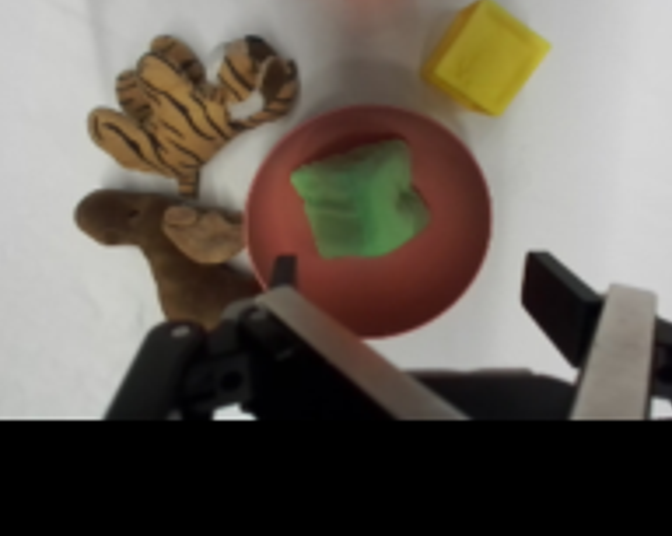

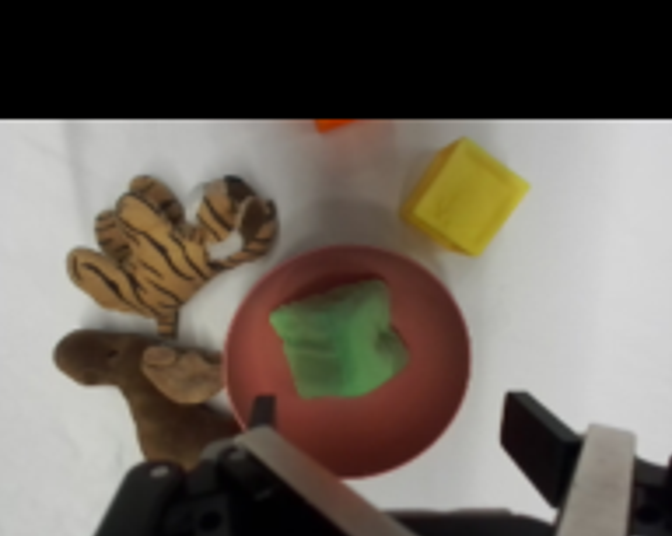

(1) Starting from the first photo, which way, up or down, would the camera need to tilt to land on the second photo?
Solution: Up
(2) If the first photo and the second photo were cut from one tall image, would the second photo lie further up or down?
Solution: Up
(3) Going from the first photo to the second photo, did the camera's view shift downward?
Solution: No
